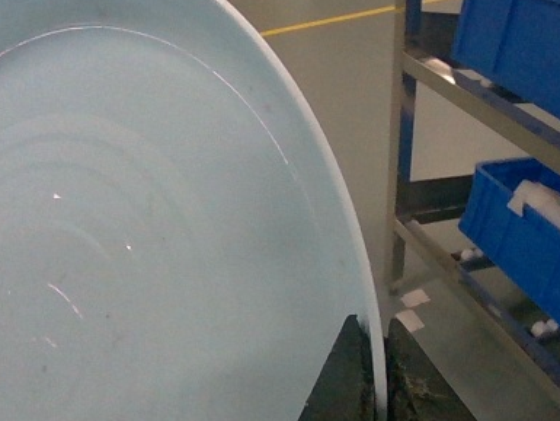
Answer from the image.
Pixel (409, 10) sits 108.6 centimeters from the camera.
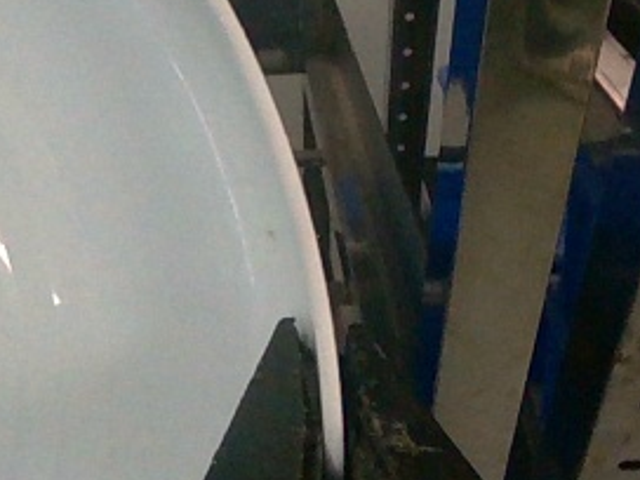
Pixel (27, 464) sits 12.0 centimeters from the camera.
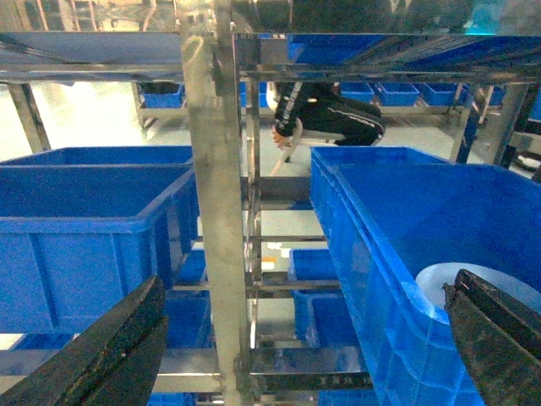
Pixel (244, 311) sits 36.3 centimeters from the camera.
